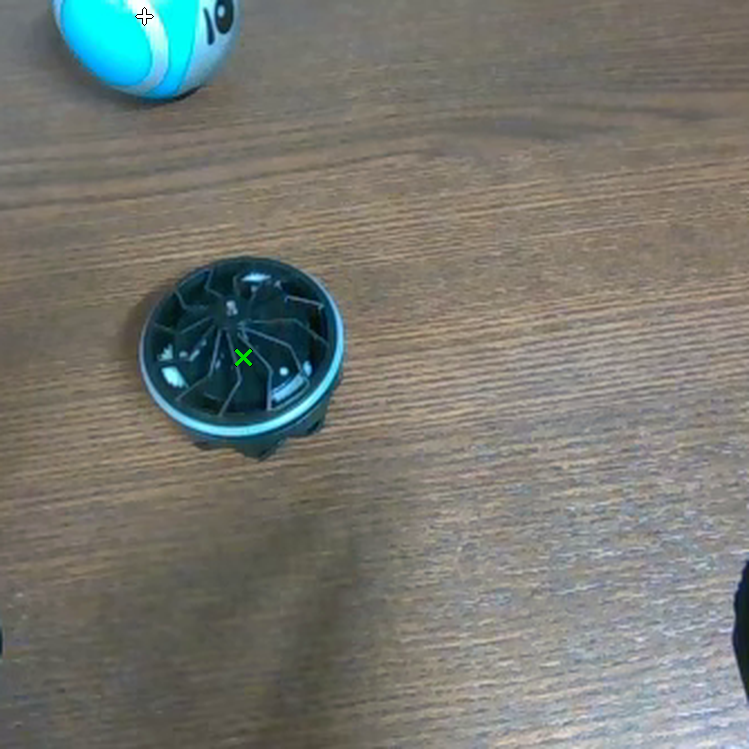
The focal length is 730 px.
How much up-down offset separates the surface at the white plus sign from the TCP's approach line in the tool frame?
up: 7.0cm
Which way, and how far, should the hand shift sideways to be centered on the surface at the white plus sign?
left: 6.3cm
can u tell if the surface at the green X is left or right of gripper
left
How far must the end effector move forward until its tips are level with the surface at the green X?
9.4cm
